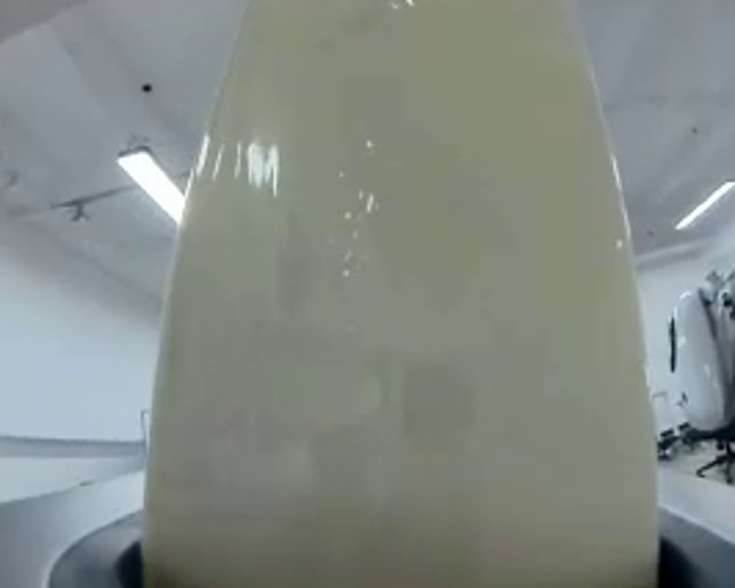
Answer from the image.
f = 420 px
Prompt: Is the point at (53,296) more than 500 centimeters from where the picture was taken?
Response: No

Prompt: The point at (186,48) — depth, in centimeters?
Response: 224.3

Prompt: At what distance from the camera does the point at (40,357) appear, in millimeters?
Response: 3051

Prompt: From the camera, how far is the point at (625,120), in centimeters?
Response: 375.1

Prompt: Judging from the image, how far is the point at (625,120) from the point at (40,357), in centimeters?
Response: 602.6

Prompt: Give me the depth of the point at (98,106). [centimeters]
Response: 247.3

